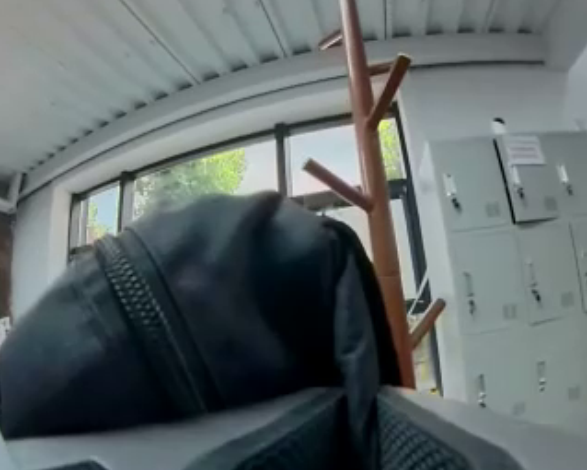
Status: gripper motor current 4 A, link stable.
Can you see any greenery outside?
Yes, through the windows.
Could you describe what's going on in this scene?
A dark, zippered fabric item fills much of the foreground, with a brown wooden stand with pegs rising behind it. Windows at the back show green trees outside, and pale grey lockers stand on the right. Overhead is a light-coloured ribbed ceiling.
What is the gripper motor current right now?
The gripper motor current is 4 A.
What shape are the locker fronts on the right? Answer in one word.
Rectangular
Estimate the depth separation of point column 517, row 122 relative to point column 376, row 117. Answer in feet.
4 ft
